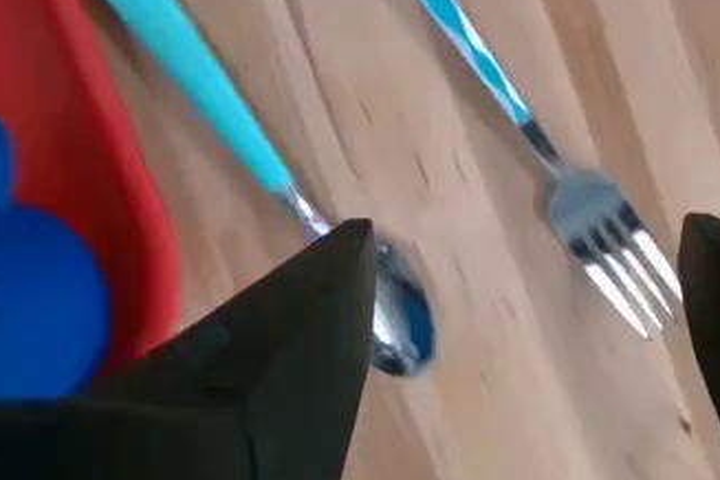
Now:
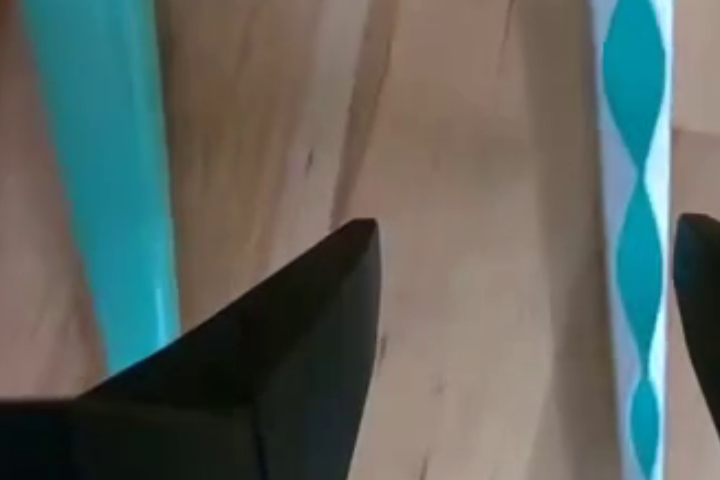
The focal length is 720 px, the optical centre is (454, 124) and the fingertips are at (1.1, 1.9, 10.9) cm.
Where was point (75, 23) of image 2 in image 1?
[168, 43]
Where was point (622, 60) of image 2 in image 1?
out of view
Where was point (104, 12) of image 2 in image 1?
[175, 32]
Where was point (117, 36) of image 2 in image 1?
[185, 38]
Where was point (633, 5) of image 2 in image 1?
out of view
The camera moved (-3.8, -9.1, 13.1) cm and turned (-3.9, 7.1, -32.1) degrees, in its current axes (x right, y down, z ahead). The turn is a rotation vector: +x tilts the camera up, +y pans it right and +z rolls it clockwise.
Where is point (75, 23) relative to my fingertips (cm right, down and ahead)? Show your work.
In image 1: (168, 43)
Lens distortion: small
Corrected for the turn = (168, 43) rotated by (3.9, -7.1, 32.1) degrees = (167, -186)
Disparity in y = -186 - 23 = -209 px
Pixels from centre = -186 - 124 = -310 px
Depth = (focal length · move down - pixels from centre · move ahead) / disparity = (720 · (-9.1) - (-310) · 13.1) / (-209) = (-6552 - (-4061)) / (-209) = -2491 / (-209) = 11.9 cm
Right of the camera = (x - centre x) · depth / focal length = (75 - 454) · 11.9 / 720 = -6.3 cm
Down from the camera = (y - centre y) · depth / focal length = (23 - 124) · 11.9 / 720 = -1.7 cm
From the fingertips = (right, down, depth) - fingertips = (-6.3, -1.7, 11.9) - (1.1, 1.9, 10.9) = (-7.4, -3.6, 1.0) cm
If I closed now, would that point be between the fingertips? no
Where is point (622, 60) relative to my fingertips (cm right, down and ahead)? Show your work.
In image 1: out of view, so can't triangulate
Depth by eye ≈ 11.9 cm
Right of the camera = (x - centre x) · depth / focal length = (622 - 454) · 11.9 / 720 = 2.8 cm
Down from the camera = (y - centre y) · depth / focal length = (60 - 124) · 11.9 / 720 = -1.1 cm
From the fingertips = (right, down, depth) - fingertips = (2.8, -1.1, 11.9) - (1.1, 1.9, 10.9) = (1.7, -3.0, 1.0) cm
If I closed now, would that point be between the fingertips? no
